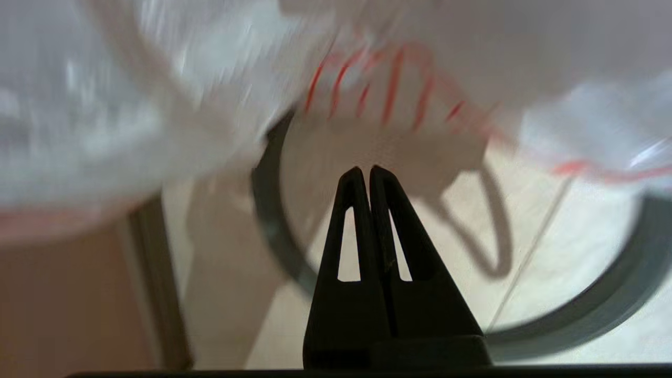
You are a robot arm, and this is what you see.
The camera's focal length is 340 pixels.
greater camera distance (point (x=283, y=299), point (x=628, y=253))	point (x=283, y=299)
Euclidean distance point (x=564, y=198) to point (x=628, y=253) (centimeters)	6
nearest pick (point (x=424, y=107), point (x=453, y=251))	point (x=424, y=107)
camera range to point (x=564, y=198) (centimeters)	22
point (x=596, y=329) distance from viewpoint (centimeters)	22
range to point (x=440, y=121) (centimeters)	20
